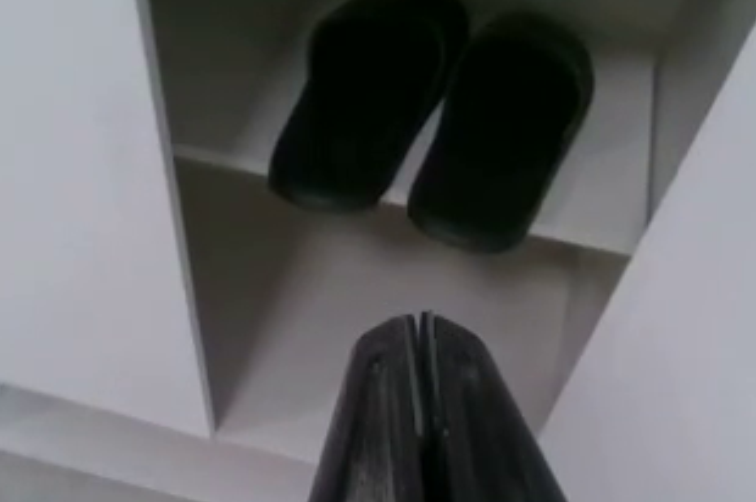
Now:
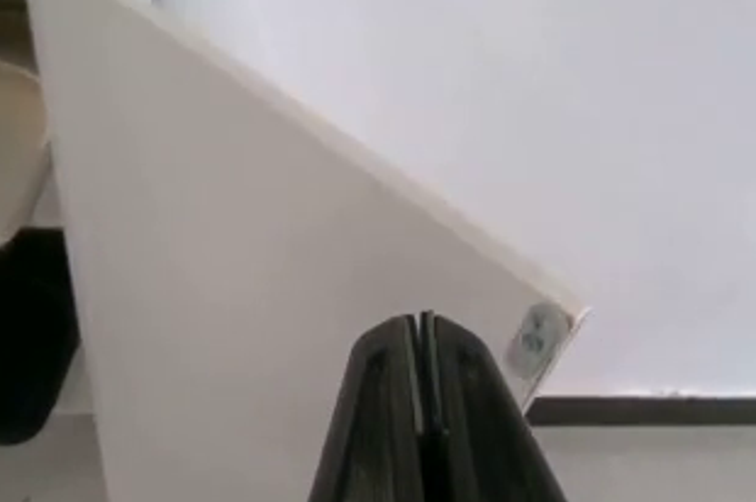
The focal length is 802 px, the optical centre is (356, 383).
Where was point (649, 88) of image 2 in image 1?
out of view
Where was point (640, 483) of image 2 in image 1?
out of view
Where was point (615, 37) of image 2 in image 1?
out of view
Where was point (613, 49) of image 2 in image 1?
out of view
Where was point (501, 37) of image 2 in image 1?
out of view
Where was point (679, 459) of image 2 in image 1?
out of view
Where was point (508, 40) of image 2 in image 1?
out of view
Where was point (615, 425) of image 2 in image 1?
out of view
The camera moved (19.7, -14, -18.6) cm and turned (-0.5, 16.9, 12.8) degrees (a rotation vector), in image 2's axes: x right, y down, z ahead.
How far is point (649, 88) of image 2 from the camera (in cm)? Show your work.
Same point in image 1: out of view, so can't triangulate
Depth by eye ~ 73.0 cm
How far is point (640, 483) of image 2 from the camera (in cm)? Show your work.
Same point in image 1: out of view, so can't triangulate
Depth by eye ~ 117.9 cm
